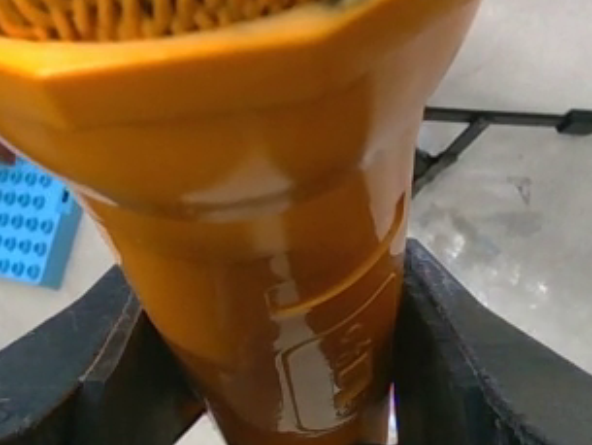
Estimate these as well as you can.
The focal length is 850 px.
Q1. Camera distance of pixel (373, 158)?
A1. 0.069 meters or so.

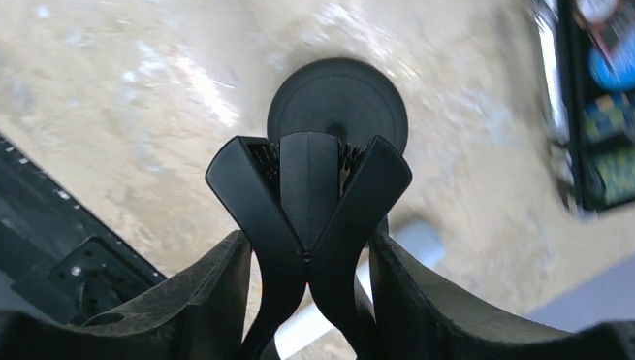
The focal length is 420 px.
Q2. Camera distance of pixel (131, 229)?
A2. 0.403 meters or so.

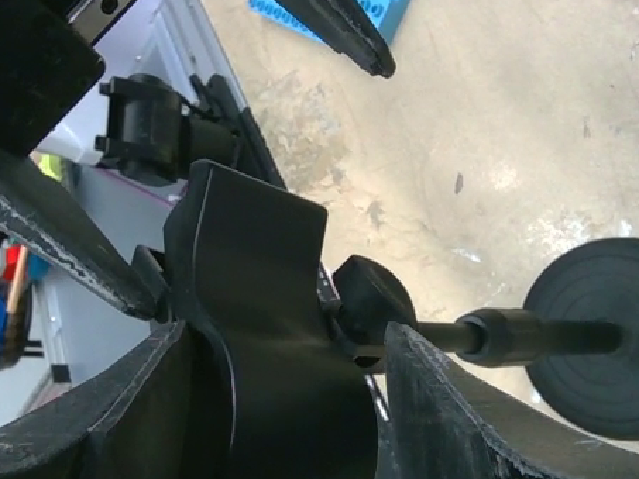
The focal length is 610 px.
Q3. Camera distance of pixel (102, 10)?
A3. 0.190 meters or so.

